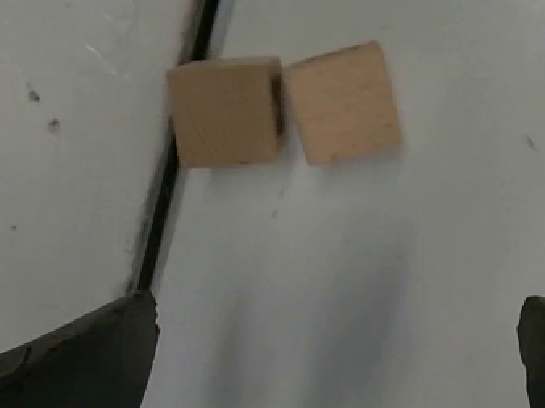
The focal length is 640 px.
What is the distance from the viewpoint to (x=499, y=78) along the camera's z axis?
205mm

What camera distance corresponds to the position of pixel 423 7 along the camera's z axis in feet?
0.662

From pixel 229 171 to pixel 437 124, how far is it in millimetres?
74

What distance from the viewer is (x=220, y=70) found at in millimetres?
189

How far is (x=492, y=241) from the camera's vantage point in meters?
0.221

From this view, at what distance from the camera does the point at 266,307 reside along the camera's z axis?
24.1cm

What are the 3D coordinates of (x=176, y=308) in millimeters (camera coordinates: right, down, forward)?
(-36, 40, 247)

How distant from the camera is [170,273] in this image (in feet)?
0.796

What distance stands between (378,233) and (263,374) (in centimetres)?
7.4

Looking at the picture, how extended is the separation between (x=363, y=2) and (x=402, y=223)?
7.6 cm

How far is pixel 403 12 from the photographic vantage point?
0.203 meters

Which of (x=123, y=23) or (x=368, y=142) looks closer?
(x=368, y=142)

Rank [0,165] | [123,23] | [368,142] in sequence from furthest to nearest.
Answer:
[0,165] → [123,23] → [368,142]

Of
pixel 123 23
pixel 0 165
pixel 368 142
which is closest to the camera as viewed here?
pixel 368 142

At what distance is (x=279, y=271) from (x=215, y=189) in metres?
0.038

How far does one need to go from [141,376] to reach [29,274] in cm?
11.8

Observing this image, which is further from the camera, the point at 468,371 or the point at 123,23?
the point at 468,371

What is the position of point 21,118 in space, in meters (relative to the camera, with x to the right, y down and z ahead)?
(-0.084, -0.029, 0.227)

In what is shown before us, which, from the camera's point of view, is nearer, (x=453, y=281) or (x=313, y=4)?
(x=313, y=4)

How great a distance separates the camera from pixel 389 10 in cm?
20.4

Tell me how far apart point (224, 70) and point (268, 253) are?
74 mm

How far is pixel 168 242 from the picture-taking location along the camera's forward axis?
0.239 metres

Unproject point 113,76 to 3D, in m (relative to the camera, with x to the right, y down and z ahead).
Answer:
(-0.051, -0.042, 0.218)
